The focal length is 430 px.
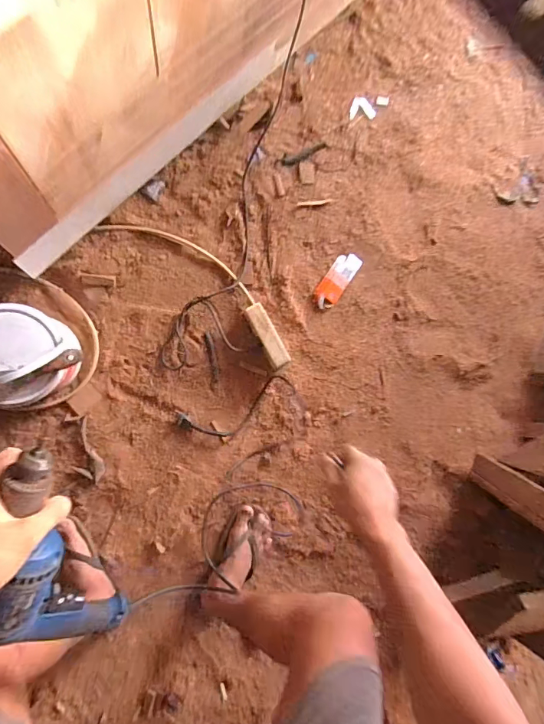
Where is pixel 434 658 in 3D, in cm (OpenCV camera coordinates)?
(15.6, 28.5, 41.6)

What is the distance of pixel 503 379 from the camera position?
117.1 centimetres

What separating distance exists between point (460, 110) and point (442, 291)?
53.6cm

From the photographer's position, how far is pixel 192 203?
1017 millimetres

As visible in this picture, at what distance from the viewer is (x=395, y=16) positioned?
1.192m

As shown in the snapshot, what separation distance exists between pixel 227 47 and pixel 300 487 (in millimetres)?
970

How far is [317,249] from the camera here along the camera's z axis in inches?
42.87

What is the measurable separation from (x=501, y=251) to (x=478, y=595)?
90.9cm

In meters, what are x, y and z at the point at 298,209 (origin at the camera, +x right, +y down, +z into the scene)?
(0.065, -0.378, 1.072)

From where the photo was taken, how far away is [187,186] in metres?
1.015

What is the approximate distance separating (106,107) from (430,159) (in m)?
0.845

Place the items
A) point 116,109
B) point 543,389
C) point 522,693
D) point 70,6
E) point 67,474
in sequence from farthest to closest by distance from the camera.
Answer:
1. point 522,693
2. point 543,389
3. point 67,474
4. point 116,109
5. point 70,6

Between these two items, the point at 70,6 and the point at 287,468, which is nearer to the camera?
the point at 70,6

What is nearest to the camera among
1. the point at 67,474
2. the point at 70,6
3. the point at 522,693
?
the point at 70,6

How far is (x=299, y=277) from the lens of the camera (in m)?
1.072

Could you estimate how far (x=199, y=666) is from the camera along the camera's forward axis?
3.421ft

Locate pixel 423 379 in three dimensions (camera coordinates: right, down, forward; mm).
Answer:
(403, 46, 1154)

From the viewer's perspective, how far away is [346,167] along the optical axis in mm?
1108

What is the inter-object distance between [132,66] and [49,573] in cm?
73.3

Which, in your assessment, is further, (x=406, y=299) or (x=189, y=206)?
(x=406, y=299)

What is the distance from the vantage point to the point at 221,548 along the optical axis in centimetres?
102.2

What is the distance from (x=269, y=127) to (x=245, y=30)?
0.211m

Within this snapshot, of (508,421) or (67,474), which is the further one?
(508,421)
